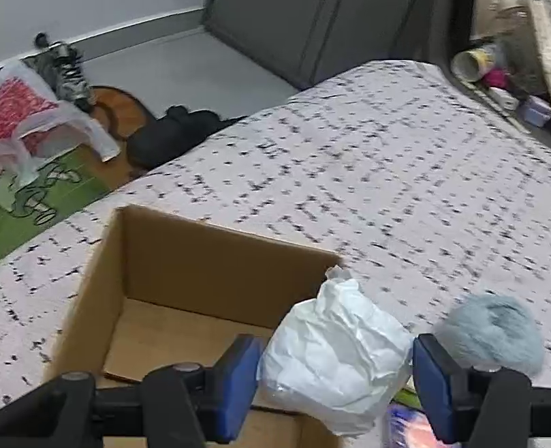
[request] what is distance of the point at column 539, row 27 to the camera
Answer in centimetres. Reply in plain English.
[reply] The distance between the camera and the point at column 539, row 27 comes out to 80.9 cm.
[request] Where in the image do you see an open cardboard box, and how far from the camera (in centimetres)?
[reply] column 180, row 274, 35.5 cm
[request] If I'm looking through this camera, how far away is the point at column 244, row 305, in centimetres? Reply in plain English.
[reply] Looking through the camera, the point at column 244, row 305 is about 36.7 cm away.
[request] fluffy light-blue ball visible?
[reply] Yes
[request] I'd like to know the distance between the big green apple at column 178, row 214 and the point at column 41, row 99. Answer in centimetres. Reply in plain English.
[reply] I don't see the big green apple anywhere in the frame.
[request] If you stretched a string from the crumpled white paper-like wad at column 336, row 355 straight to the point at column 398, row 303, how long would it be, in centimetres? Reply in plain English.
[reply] The straight-line distance between the crumpled white paper-like wad at column 336, row 355 and the point at column 398, row 303 is 31.0 cm.
